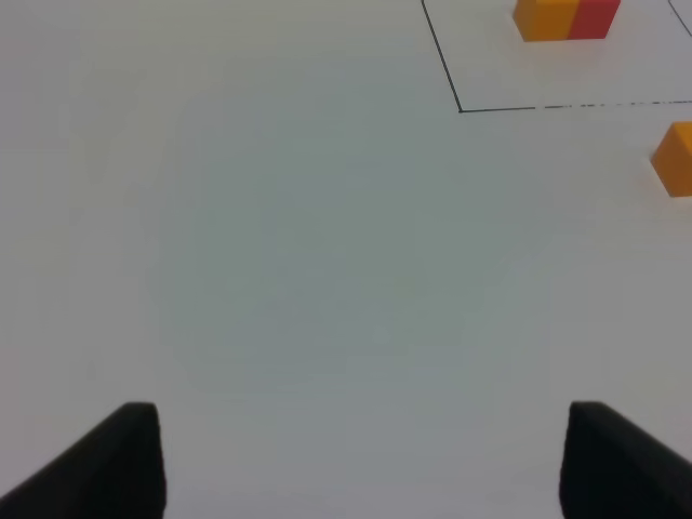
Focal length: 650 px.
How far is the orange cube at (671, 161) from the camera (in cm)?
45.8
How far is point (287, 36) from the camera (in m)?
0.560
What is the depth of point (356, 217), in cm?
44.2
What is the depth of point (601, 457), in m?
0.107
